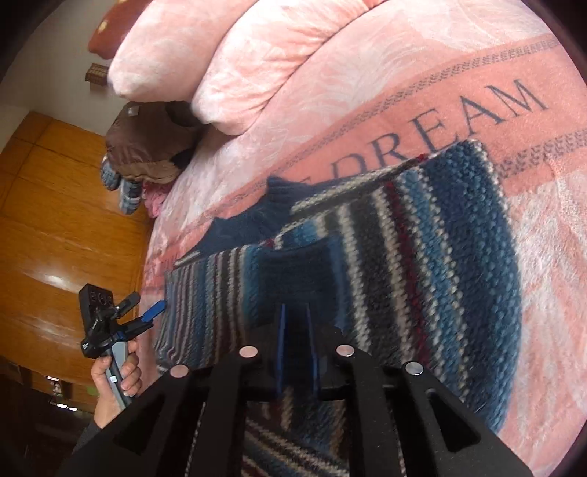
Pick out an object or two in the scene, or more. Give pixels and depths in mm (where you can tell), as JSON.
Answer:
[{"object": "brown garment", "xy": [150, 146], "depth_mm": 592}, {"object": "rolled duvet", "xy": [228, 62], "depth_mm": 270}, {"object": "wooden wardrobe", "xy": [55, 219]}]

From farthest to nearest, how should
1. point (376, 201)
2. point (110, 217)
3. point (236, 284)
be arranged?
point (110, 217)
point (236, 284)
point (376, 201)

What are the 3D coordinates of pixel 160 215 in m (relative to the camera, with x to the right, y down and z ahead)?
(-0.548, -0.141, 0.805)

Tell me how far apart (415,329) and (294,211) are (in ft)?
0.43

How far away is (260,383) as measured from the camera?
6.4 cm

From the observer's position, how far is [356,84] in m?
0.20

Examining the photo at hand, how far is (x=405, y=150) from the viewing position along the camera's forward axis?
0.14 metres

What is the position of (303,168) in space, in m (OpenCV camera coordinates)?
(0.011, -0.083, 0.223)

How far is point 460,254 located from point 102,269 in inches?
87.71

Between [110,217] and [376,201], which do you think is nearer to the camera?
[376,201]

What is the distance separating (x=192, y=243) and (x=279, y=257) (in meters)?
0.30

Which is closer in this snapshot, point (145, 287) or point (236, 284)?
point (236, 284)

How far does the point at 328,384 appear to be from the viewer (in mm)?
64

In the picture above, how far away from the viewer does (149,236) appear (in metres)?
1.86

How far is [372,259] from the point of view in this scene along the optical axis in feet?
0.39

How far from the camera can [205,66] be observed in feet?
0.97

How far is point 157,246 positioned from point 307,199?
0.69 m

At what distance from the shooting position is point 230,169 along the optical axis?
14.58 inches
